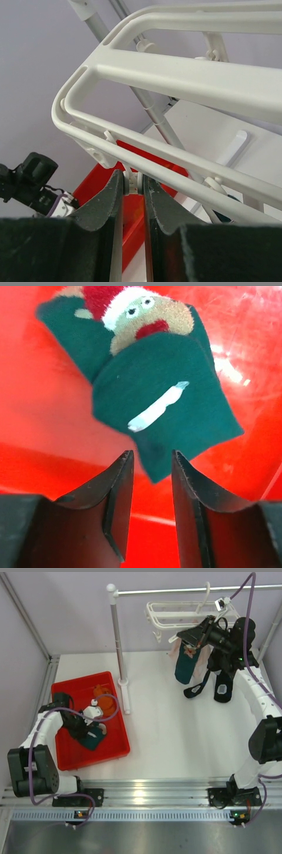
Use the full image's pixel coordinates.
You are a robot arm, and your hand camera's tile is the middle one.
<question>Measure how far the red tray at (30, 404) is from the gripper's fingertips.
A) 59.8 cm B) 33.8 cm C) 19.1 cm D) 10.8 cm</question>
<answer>D</answer>
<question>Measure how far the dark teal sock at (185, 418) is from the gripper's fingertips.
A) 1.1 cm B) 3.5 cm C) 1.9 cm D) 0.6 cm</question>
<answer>B</answer>
